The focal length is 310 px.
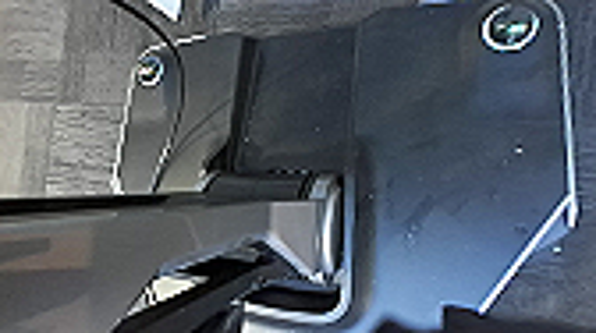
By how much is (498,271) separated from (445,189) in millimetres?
100

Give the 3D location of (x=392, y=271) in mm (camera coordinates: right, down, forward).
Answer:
(120, 120, 363)

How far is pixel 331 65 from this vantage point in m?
0.482

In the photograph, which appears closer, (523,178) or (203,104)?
(523,178)

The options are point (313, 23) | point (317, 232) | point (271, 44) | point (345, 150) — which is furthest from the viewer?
point (313, 23)

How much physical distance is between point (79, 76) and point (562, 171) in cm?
123.0

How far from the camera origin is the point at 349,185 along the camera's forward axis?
37.8 cm

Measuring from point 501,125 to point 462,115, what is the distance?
42 mm

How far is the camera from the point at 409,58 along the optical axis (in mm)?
402

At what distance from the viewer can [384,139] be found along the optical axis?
394mm

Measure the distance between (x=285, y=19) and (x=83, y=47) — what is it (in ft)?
2.315

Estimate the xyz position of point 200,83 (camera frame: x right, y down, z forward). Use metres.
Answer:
(-0.149, -0.144, 0.518)

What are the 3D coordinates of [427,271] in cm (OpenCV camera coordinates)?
(15.7, 11.6, 35.1)

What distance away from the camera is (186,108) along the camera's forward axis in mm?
519

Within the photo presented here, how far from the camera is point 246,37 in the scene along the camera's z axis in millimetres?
516

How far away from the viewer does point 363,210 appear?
38.6 cm

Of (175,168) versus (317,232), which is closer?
(317,232)

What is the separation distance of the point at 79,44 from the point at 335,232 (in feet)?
3.647

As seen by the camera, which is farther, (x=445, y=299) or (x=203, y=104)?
(x=203, y=104)

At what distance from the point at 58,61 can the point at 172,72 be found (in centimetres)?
79.2

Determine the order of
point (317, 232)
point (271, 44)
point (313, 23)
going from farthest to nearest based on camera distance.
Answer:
point (313, 23) → point (271, 44) → point (317, 232)

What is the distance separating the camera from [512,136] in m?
0.346

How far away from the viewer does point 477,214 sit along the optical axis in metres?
0.345
